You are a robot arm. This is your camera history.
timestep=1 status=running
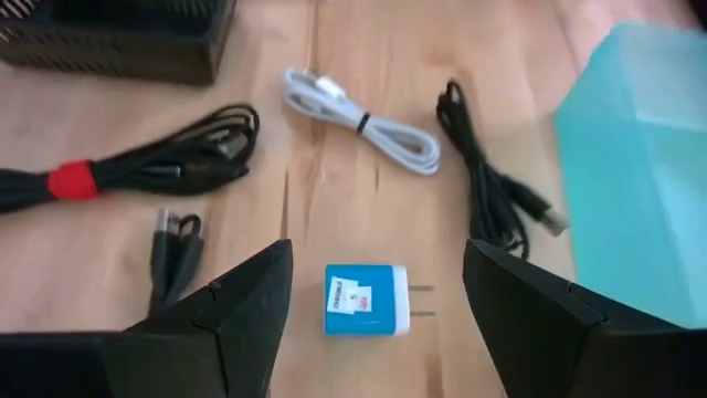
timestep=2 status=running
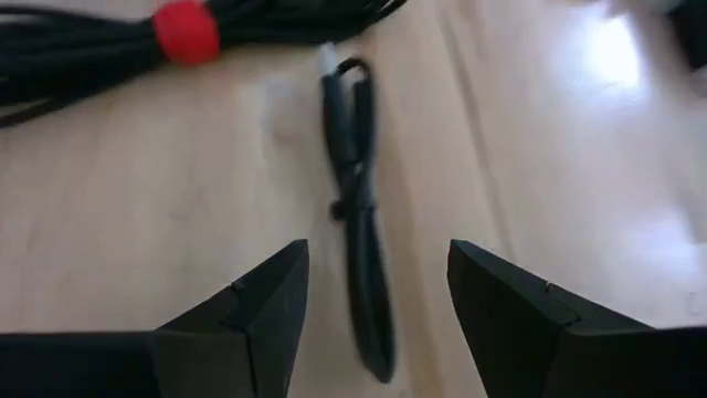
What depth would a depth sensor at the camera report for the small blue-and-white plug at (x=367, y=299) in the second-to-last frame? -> ~16.3 cm.
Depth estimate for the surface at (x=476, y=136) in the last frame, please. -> ~14.6 cm.
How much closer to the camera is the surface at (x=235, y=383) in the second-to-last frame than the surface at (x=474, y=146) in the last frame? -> 8.0 cm.
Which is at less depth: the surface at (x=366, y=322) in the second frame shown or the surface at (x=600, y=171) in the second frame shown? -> The surface at (x=366, y=322) in the second frame shown.
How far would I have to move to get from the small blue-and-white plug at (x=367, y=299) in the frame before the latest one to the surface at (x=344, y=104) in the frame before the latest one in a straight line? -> ~12.2 cm.
